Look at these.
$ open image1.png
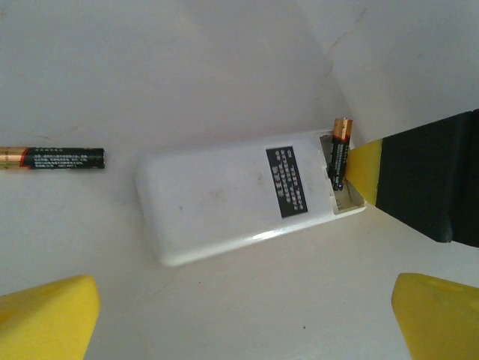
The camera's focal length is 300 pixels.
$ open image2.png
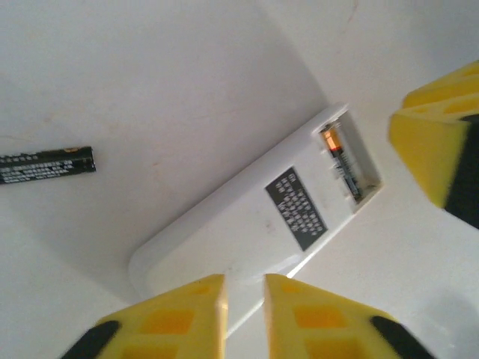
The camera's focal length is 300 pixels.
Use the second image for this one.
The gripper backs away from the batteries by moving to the left.
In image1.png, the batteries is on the left.
